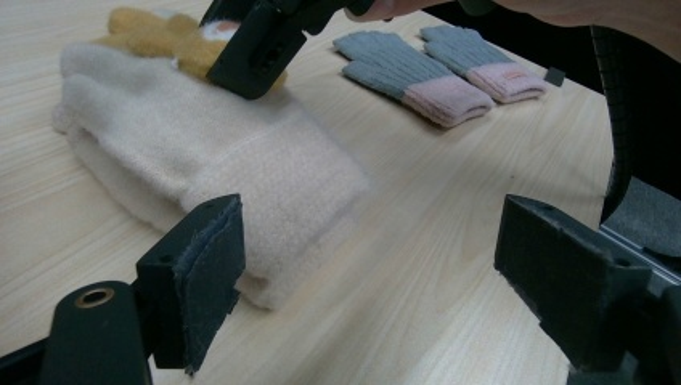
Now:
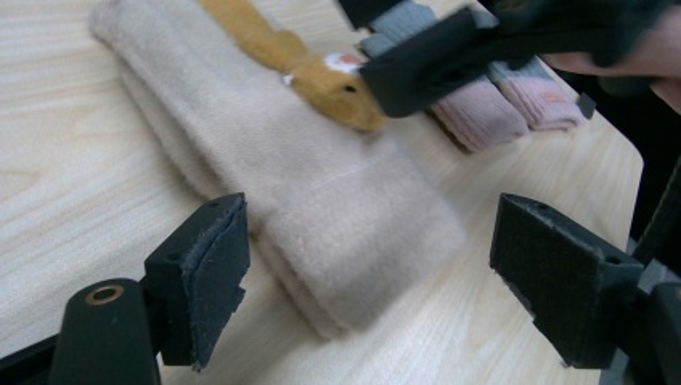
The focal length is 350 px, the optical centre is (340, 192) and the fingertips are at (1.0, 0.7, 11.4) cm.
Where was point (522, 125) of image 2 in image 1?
[486, 99]
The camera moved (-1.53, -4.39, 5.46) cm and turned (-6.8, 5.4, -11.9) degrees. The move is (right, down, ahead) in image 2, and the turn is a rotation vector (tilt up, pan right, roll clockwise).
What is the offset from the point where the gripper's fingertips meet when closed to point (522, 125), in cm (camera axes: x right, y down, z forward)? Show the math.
Match in image 1: (486, 99)
Lens distortion: small
With the camera's turn undone = (486, 99) rotated by (6.8, -5.4, 11.9) degrees = (473, 87)
Parallax in x = 473 − 522 = -49 px
Pixels from centre = 473 − 340 = 133 px
Depth = (focal length × move right − pixels from centre × move ahead) / parallax = (350 × (-1.53) − 133 × 5.46) / (-49) = (-535.5 − 726.18) / (-49) = -1261.68 / (-49) = 25.7 cm
Right of the camera ≈ 13.5 cm
Down from the camera ≈ -5.0 cm
From the fingertips = (right, down, depth) − fingertips = (13.5, -5.0, 25.7) − (1.0, 0.7, 11.4) = (12.5, -5.7, 14.3) cm
Would closing now pinch that exact spot? no
